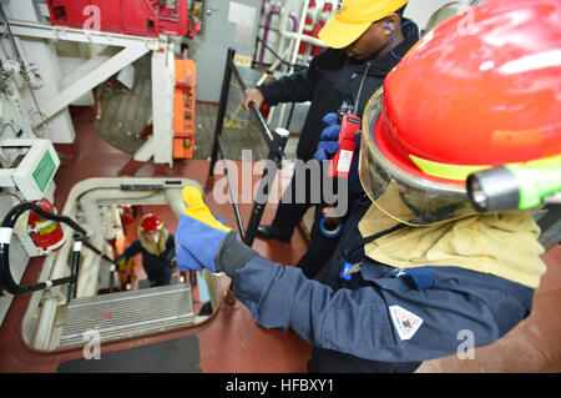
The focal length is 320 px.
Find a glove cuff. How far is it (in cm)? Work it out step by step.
Location: (232, 255)
Opposite edges: (218, 271), (242, 243)
Size in the image = sqrt((242 - 218)^2 + (271 - 243)^2) = 37 px
Physical size: about 7.6 cm
Distance from the camera = focal length * physical size / size in the image = 320 * 7.6 / 37 = 65.7 cm
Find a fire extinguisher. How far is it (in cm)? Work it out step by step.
Location: (45, 230)
Opposite edges: (38, 201), (51, 251)
Size in the image = sqrt((51 - 38)^2 + (251 - 201)^2) = 52 px
Physical size: about 19.0 cm
Distance from the camera = focal length * physical size / size in the image = 320 * 19.0 / 52 = 116.9 cm
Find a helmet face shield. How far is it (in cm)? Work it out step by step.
Location: (403, 184)
Opposite edges: (362, 135), (444, 221)
Size in the image = sqrt((444 - 362)^2 + (221 - 135)^2) = 119 px
Physical size: about 21.8 cm
Distance from the camera = focal length * physical size / size in the image = 320 * 21.8 / 119 = 58.6 cm
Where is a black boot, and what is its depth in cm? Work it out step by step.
Location: (272, 233)
Opposite edges: (257, 230), (289, 238)
Size in the image = sqrt((289 - 257)^2 + (238 - 230)^2) = 33 px
Physical size: about 16.0 cm
Distance from the camera = focal length * physical size / size in the image = 320 * 16.0 / 33 = 155.2 cm
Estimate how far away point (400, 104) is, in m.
0.548
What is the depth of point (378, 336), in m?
0.570
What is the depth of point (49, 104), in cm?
144.5
